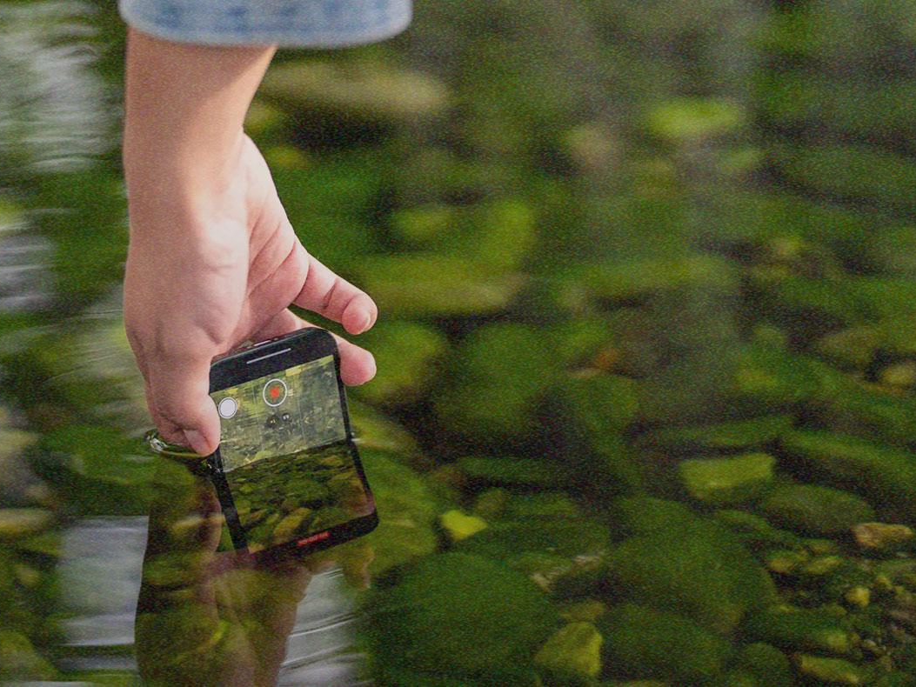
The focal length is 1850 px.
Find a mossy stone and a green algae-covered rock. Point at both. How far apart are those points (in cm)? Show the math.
Mossy stone: at (685, 575), depth ≈ 102.8 cm
Green algae-covered rock: at (877, 472), depth ≈ 110.0 cm
Gap in the image plane ≈ 14.0 cm
Depth gap = 110.0 − 102.8 = 7.2 cm
Distance = √(gap in the image plane² + depth gap²) = √(14.0² + 7.2²) = 15.7 cm
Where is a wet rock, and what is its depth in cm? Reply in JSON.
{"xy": [356, 90], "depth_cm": 153.4}
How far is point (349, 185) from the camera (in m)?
1.407
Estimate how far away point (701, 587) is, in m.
1.018
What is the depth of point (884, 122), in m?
1.507
